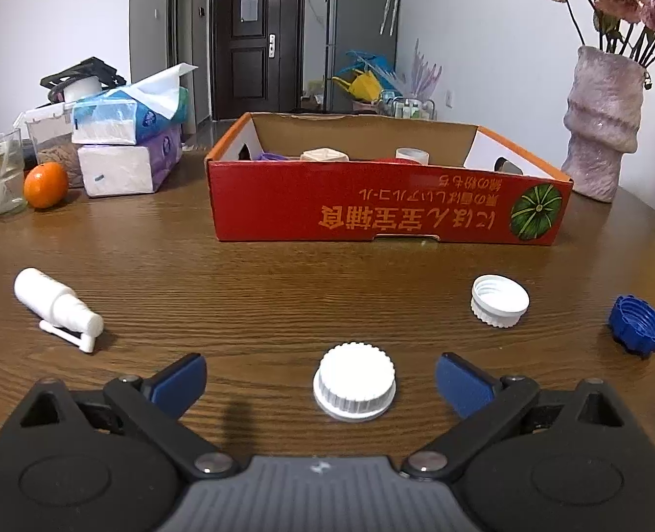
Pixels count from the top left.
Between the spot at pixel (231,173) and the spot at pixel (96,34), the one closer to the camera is the spot at pixel (231,173).
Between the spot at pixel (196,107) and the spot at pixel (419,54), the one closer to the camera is the spot at pixel (419,54).
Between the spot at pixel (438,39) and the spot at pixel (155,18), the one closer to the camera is the spot at pixel (438,39).
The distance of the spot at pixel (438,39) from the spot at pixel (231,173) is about 2.0 metres.
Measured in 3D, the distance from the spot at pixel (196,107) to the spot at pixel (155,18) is 1.5 metres.
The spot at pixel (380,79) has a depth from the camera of 2.3 metres.
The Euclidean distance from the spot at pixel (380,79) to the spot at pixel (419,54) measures 0.4 metres.
